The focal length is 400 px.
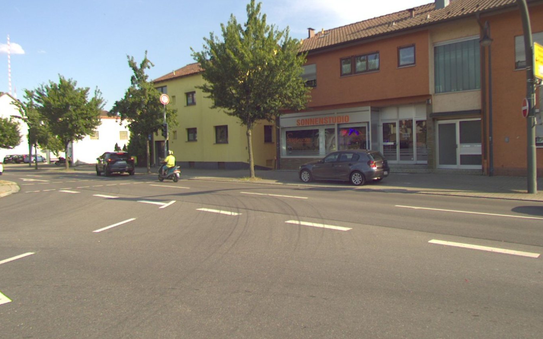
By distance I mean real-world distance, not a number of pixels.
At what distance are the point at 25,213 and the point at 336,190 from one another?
10.5 metres

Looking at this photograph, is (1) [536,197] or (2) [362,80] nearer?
(1) [536,197]

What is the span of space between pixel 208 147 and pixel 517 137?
64.7 ft

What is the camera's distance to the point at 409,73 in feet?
61.9

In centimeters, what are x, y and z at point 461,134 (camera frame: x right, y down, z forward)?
(866, -155, 1811)

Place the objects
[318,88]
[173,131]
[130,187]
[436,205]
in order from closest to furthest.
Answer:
1. [436,205]
2. [130,187]
3. [318,88]
4. [173,131]

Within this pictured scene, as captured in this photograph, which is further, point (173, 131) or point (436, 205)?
point (173, 131)

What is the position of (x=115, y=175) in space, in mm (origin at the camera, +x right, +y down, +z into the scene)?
(-10141, 334, 26080)

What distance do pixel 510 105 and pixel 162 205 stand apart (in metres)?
14.3

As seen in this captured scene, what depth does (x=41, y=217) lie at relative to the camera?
9.96 m

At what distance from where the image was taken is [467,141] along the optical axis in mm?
17915

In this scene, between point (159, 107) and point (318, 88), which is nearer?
point (318, 88)

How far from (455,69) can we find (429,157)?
161 inches

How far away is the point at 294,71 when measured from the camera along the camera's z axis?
706 inches

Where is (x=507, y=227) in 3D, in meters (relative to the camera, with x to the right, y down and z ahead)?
(4.47, 1.07, 7.61)

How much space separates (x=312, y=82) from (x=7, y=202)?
51.9ft

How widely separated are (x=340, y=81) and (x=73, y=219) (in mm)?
15722

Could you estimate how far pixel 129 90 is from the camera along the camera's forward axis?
87.3 ft

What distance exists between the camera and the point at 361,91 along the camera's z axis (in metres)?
20.7

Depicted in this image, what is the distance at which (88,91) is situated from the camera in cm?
3599

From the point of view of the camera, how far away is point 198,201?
12.7m

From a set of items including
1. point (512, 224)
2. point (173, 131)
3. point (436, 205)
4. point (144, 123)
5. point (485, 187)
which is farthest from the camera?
point (173, 131)

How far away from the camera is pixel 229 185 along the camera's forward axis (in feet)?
62.6
